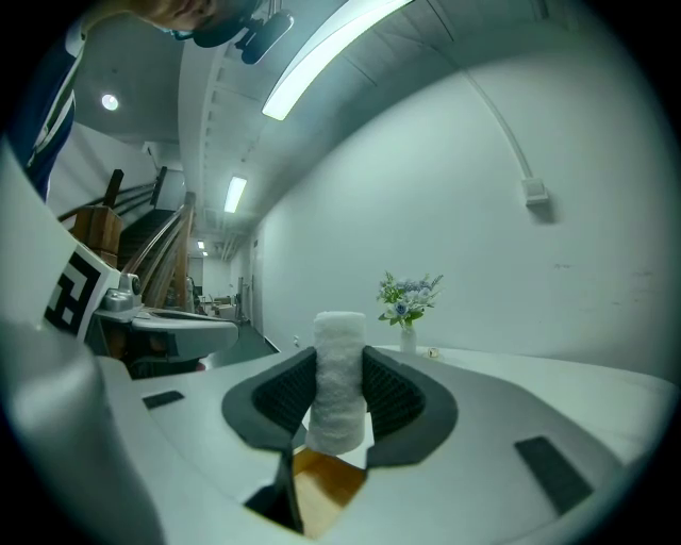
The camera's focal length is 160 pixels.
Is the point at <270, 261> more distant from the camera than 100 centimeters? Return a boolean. true
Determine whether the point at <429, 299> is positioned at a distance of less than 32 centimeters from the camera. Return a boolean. false
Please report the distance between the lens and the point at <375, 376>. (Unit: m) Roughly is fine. 0.08 meters
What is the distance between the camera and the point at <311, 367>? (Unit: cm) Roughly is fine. 9 centimeters
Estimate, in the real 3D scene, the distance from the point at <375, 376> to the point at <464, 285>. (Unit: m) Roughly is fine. 0.67 meters
